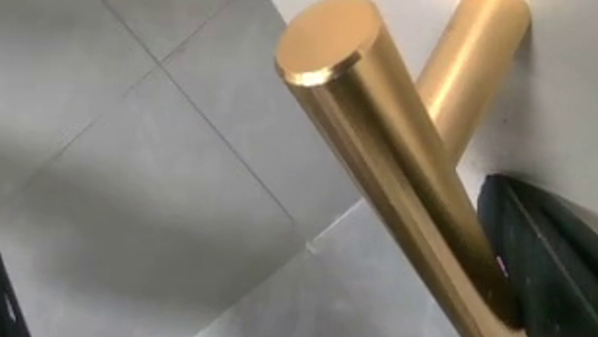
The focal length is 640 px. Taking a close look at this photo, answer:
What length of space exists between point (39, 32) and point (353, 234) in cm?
50.6

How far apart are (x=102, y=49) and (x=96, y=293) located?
1.141 ft

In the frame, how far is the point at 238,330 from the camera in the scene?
3.047 ft

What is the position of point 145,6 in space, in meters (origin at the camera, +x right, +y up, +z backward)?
(-0.154, 0.162, -0.633)

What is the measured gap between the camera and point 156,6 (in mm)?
638

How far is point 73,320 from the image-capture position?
83.0 cm

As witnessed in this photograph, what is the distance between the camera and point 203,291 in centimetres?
88.7

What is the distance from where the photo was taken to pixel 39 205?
70.9cm

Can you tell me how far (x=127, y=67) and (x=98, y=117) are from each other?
6.6 centimetres

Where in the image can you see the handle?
[419,205]

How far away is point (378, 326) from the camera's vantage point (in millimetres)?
834

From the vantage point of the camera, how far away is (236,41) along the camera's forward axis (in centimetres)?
69.5

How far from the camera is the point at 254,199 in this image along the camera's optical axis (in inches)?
32.52

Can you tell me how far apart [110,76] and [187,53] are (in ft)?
0.284

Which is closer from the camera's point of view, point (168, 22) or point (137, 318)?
point (168, 22)

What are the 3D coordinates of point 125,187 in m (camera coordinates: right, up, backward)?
(-0.208, -0.023, -0.743)
